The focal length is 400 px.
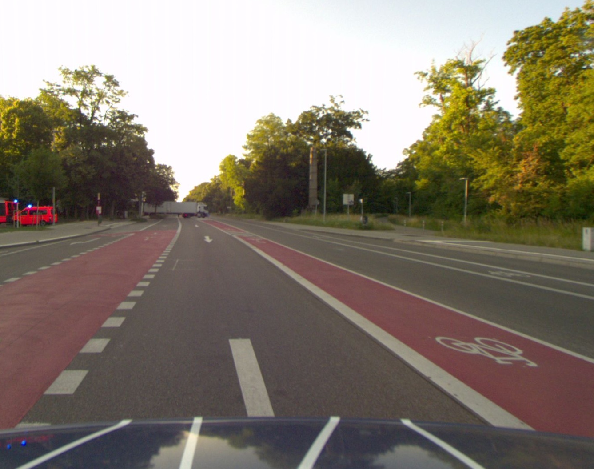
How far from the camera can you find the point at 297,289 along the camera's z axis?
8810 millimetres

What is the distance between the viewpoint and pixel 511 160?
36.2 m

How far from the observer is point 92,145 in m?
47.0

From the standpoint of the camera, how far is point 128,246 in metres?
17.6

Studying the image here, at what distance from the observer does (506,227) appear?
97.0 feet

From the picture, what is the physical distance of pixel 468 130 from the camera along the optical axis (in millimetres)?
52293

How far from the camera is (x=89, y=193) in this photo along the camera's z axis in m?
48.7

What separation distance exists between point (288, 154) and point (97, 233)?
4503 cm

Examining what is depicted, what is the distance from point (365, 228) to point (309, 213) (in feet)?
61.2

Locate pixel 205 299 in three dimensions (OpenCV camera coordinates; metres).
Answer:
(-1.79, 1.23, 7.51)

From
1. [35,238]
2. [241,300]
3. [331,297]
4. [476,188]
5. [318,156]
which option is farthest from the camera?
[318,156]

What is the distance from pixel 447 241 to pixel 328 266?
13.8 meters

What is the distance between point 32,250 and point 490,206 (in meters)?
36.1

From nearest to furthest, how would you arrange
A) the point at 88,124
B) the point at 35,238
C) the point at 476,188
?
the point at 35,238, the point at 476,188, the point at 88,124

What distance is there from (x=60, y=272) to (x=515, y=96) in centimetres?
4826

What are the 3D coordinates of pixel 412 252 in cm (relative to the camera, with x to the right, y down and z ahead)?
(455, 75, 1901)

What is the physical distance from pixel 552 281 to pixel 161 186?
70195mm

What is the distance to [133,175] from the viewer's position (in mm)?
55596

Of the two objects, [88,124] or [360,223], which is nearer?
[360,223]

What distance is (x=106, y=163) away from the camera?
48487 millimetres

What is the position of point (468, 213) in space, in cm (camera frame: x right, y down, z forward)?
(1506, -209, 4289)

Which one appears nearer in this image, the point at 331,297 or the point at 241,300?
the point at 241,300

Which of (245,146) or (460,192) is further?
(245,146)
